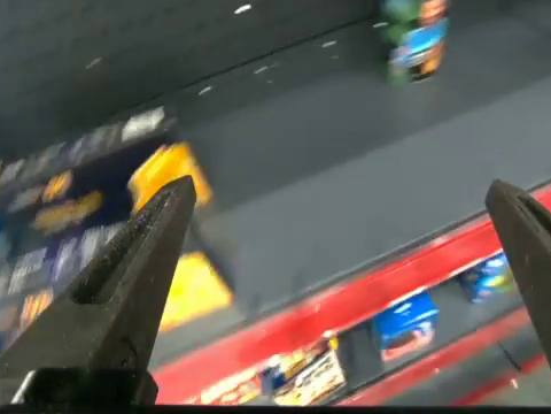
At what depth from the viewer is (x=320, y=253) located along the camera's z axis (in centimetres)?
31.5

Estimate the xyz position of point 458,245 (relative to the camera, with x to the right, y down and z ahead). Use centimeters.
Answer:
(15.6, 3.3, 30.7)

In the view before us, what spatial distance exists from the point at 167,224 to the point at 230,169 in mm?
298

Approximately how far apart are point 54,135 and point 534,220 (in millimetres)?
438

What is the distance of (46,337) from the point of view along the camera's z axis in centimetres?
7.1

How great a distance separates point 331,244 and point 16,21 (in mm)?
319

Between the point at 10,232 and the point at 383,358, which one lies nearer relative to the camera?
the point at 10,232

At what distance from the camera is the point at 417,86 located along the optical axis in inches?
16.56

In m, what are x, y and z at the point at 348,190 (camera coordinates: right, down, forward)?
(0.068, -0.015, 0.349)

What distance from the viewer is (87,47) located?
1.189 ft

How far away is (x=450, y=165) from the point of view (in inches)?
13.63

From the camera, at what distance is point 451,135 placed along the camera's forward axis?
1.209 feet

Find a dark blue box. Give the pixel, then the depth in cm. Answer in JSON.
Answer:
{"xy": [80, 219], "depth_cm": 34.0}

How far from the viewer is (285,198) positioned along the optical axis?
14.14 inches

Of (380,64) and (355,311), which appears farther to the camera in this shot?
(380,64)

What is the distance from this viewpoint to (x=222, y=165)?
40.4cm

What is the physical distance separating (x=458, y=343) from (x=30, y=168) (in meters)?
0.618
